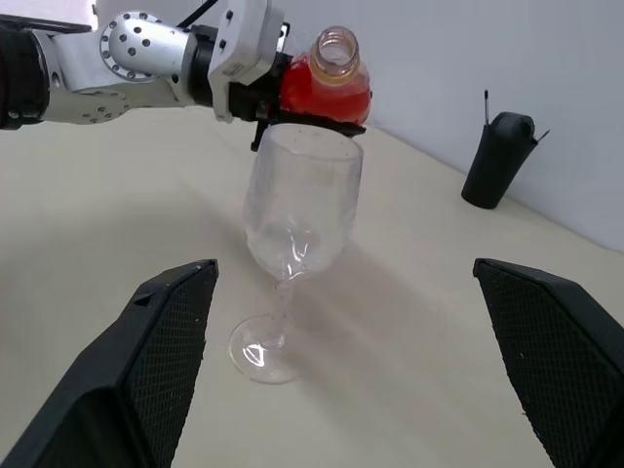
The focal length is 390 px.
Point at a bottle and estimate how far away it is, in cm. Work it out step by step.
Pixel: (326, 83)
Opposite edges: (321, 115), (339, 26)
Size in the image = √((339 - 321)² + (115 - 26)²) = 91 px
True size ≈ 5.8 cm
Depth = focal length × true size / size in the image = 390 × 5.8 / 91 = 24.9 cm
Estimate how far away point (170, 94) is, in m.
0.31
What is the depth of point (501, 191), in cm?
59.6
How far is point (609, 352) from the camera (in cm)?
6.1
